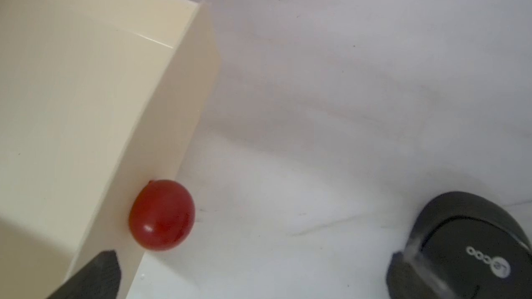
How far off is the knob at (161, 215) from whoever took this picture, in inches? Roughly 5.2 inches.
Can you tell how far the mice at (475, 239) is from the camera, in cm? Roughly 15.5 centimetres.
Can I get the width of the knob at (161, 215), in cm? Roughly 3.1 centimetres.
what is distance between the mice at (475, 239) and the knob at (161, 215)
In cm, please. Roughly 17.0 centimetres.
